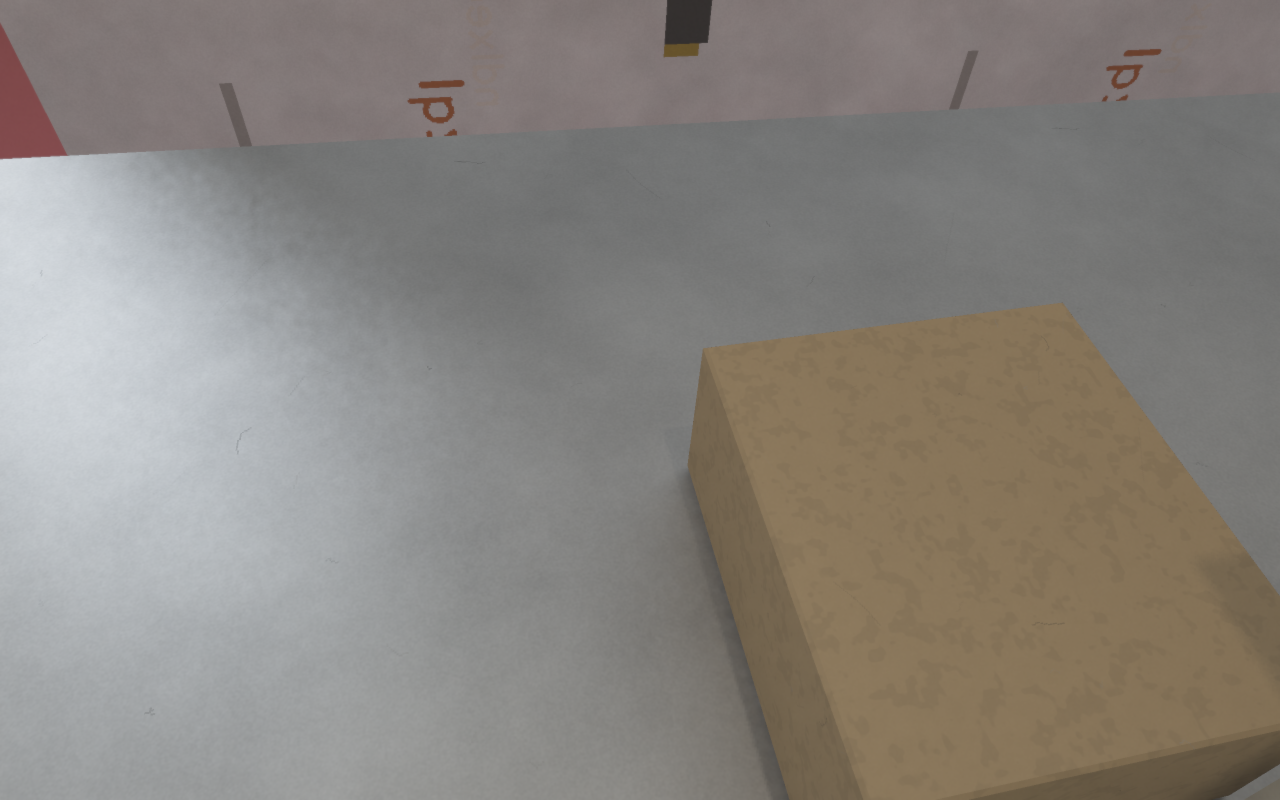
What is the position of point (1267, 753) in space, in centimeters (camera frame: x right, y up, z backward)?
(10.7, -6.0, -15.6)

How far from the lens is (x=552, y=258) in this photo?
0.275 meters

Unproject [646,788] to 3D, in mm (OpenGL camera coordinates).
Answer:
(1, -75, -175)

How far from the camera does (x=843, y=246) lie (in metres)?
0.285

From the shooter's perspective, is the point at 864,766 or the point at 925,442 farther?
the point at 925,442

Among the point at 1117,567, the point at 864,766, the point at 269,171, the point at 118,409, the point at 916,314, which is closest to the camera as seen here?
the point at 864,766

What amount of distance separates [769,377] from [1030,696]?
7.6 centimetres

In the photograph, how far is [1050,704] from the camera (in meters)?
0.145

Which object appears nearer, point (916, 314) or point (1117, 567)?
point (1117, 567)

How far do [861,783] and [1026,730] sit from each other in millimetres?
28

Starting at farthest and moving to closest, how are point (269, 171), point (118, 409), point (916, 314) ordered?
1. point (269, 171)
2. point (916, 314)
3. point (118, 409)

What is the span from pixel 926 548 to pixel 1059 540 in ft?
0.081

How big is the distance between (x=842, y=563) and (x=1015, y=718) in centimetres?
3.6

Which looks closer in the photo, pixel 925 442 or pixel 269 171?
pixel 925 442

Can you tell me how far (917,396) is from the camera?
186 mm

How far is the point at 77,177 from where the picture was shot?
292mm

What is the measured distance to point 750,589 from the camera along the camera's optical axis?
18.2 centimetres

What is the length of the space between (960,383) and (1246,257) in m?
0.166

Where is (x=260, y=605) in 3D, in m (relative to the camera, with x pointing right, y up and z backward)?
(-0.082, -0.044, -0.197)

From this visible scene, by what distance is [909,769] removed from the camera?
13.7 centimetres

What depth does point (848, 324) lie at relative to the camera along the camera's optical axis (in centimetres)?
26.2

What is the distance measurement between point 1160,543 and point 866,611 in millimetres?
58

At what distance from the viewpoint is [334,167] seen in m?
0.301
